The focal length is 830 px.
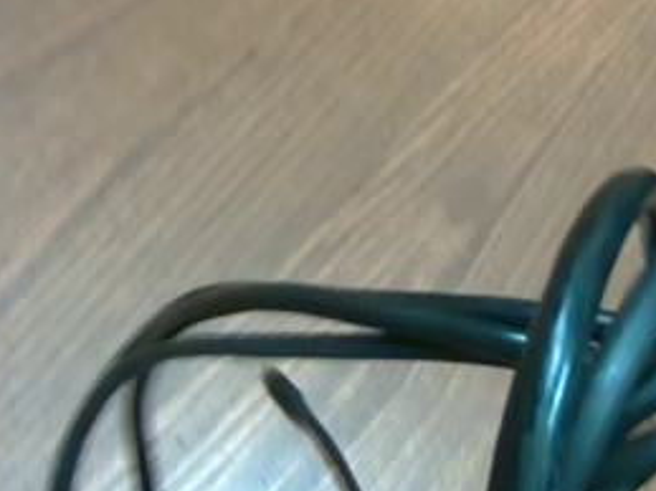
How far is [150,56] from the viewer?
0.552 meters

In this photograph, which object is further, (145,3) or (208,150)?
(145,3)

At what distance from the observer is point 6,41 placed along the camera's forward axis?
1.832ft

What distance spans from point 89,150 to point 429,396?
24.2 cm

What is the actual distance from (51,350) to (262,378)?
0.101 m

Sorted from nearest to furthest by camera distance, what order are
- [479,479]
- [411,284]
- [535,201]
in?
[479,479] → [411,284] → [535,201]

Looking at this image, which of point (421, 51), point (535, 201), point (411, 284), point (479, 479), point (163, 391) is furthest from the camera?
point (421, 51)

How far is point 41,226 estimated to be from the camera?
18.74 inches

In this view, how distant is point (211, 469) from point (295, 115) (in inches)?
8.93

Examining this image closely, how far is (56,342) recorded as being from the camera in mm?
435

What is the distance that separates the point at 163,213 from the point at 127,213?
0.72 inches

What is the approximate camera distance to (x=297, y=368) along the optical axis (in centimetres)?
42.5

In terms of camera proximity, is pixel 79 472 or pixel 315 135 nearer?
pixel 79 472

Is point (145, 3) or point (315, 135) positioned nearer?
point (315, 135)

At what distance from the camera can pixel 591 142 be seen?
51.2cm

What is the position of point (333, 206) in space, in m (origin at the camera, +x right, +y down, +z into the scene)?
(0.005, -0.022, 0.484)

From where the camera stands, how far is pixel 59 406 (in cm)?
41.6

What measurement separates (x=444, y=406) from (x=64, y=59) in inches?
12.63

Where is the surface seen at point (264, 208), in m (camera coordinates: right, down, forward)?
(-0.033, -0.020, 0.483)

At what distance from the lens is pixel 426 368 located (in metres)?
0.423

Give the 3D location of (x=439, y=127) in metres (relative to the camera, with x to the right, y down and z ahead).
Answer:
(0.071, -0.074, 0.520)

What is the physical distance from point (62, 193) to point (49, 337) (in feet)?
0.295

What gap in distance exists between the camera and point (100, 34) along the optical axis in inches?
22.18
